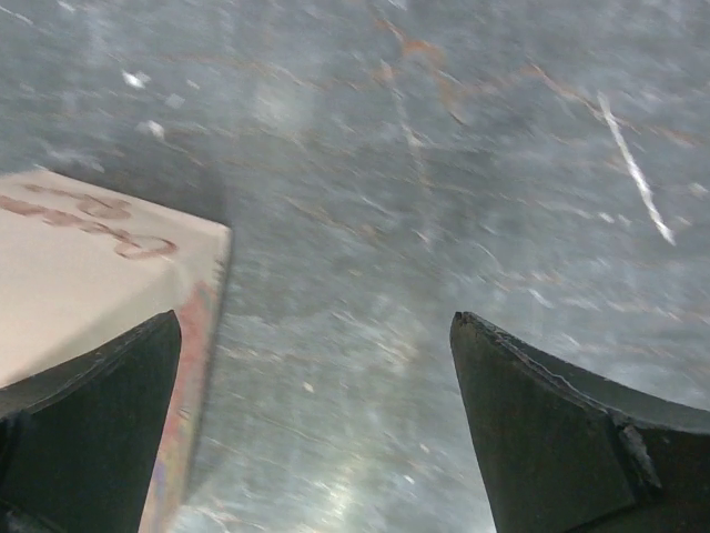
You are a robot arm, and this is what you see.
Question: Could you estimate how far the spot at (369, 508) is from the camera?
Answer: As far as I can tell, the spot at (369, 508) is 29.1cm from the camera.

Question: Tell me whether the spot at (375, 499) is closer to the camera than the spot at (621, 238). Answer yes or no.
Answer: No.

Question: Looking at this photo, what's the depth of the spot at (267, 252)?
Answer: The camera is separated from the spot at (267, 252) by 24.6cm.

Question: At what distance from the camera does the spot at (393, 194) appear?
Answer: The z-distance from the camera to the spot at (393, 194) is 22.6cm.

